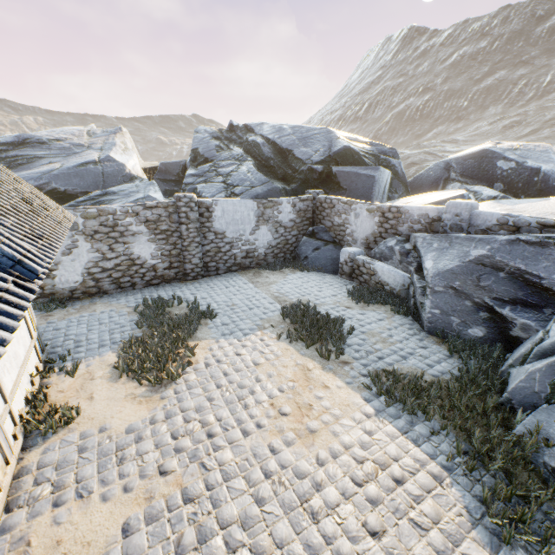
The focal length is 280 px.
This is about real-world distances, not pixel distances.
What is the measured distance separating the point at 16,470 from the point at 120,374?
197cm

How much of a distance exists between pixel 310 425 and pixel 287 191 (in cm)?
1243

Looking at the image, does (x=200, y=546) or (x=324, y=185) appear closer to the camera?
(x=200, y=546)

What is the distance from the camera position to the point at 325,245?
1238 centimetres

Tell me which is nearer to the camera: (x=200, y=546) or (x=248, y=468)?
(x=200, y=546)

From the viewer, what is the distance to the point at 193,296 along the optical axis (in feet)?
31.3

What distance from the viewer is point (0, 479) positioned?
3.55m

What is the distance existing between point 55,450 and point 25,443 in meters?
0.55

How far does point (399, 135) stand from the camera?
68.9m

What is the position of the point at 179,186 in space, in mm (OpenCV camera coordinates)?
(-7163, -6717, 20375)

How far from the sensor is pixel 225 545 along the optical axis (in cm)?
315

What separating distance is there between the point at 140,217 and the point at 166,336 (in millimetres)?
4798

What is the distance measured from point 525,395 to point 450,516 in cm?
253

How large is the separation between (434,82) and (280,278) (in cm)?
8695

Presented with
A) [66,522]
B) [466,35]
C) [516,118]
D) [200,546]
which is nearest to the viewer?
[200,546]

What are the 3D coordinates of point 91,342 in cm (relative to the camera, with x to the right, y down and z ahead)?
(-463, 161, 691)

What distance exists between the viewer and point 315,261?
40.1ft

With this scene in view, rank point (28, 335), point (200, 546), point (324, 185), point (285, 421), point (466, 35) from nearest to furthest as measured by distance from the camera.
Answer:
point (200, 546) → point (285, 421) → point (28, 335) → point (324, 185) → point (466, 35)

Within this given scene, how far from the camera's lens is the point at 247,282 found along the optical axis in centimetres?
1079

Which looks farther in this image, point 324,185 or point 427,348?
point 324,185

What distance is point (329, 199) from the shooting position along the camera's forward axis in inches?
478

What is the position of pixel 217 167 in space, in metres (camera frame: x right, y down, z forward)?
(-3.58, -6.52, 16.50)

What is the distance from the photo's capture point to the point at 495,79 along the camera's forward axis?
61625mm
